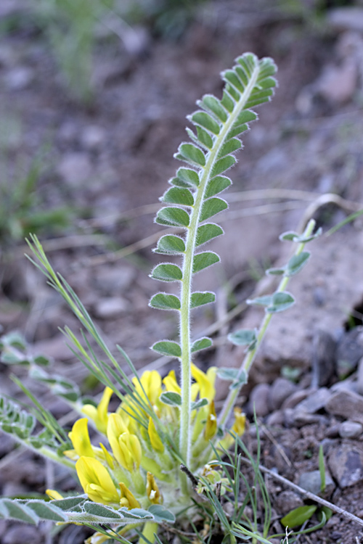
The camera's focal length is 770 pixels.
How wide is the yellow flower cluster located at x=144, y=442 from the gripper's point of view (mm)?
Roughly 65 millimetres.
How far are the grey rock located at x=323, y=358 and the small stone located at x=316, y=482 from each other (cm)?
Roughly 8.0 centimetres.
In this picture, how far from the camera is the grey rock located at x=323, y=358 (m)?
Roughly 0.386 metres.
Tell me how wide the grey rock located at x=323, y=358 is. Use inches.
Roughly 0.4 inches.
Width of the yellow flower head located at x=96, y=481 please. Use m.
Roughly 0.012 metres.
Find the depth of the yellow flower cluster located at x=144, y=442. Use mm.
Roughly 321 millimetres.
